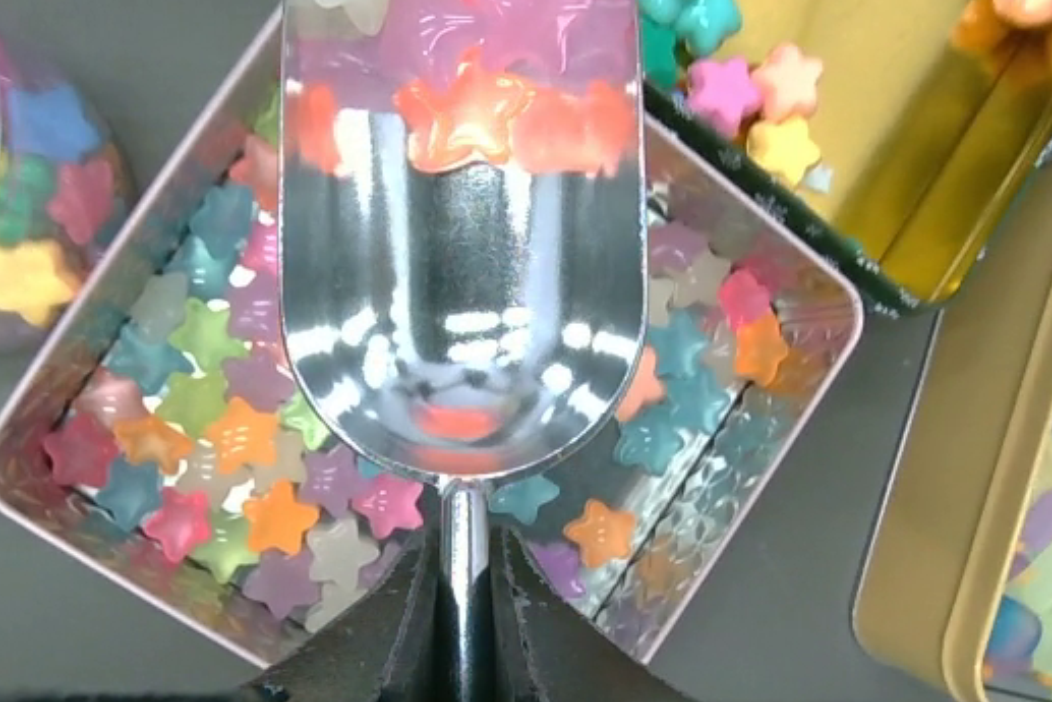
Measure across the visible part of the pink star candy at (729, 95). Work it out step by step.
Actual size ≈ 2.5 cm
Edge pixels: (692, 64), (753, 115)
Size in pixels = sqrt((753 - 692)^2 + (115 - 64)^2) = 80 px
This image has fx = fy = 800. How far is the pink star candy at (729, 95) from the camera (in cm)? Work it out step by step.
Distance from the camera = focal length * actual size / size in pixels = 800 * 2.5 / 80 = 25.0 cm
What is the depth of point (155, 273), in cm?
22.6
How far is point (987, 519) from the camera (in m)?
0.239
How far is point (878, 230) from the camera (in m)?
0.273
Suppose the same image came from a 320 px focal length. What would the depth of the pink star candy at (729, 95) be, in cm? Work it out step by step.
Distance from the camera = focal length * actual size / size in pixels = 320 * 2.5 / 80 = 10.0 cm
